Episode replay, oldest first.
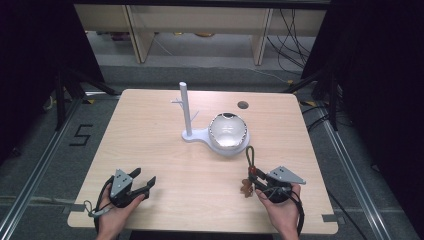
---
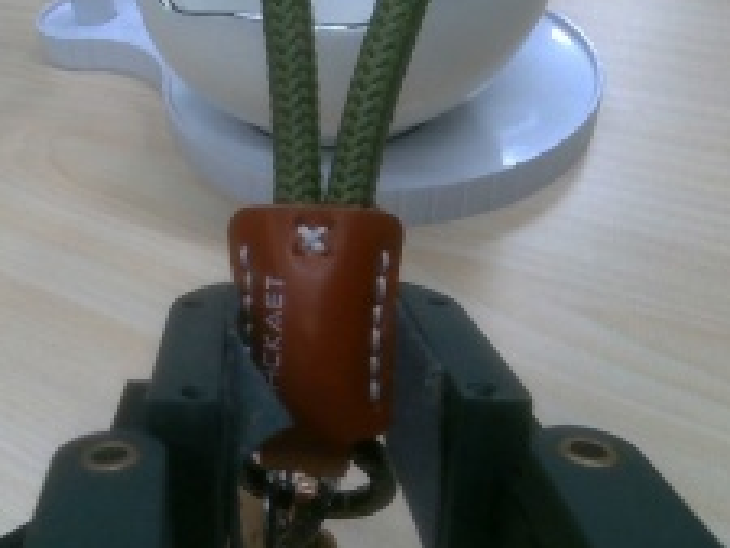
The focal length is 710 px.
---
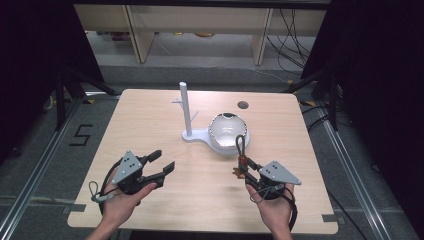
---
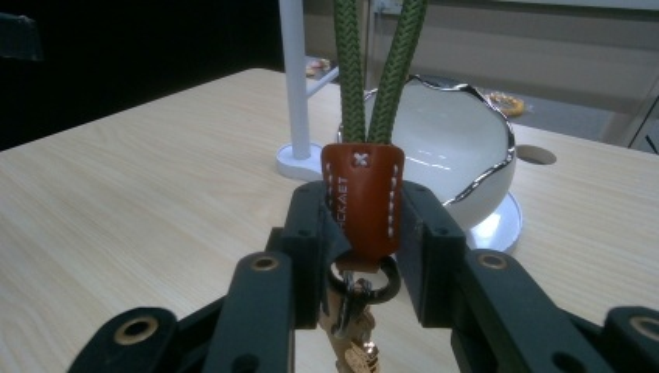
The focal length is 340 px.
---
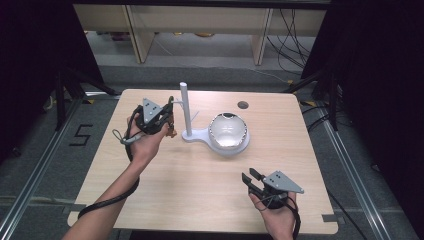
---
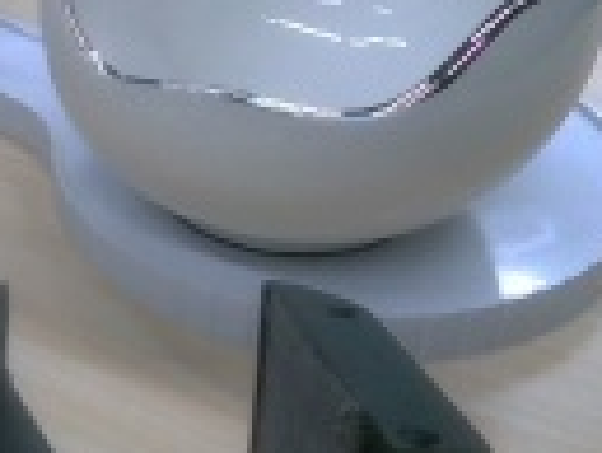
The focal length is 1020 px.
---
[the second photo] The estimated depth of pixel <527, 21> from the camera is 21 cm.
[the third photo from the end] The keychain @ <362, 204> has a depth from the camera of 8 cm.
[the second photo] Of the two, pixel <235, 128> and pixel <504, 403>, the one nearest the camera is pixel <504, 403>.
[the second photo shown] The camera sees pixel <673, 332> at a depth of 21 cm.
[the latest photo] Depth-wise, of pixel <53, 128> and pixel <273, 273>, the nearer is pixel <273, 273>.
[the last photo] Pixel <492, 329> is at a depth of 27 cm.
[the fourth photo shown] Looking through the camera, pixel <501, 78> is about 148 cm away.
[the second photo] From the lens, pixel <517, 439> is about 8 cm away.
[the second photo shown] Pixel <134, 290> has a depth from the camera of 21 cm.
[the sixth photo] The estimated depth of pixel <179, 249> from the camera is 27 cm.
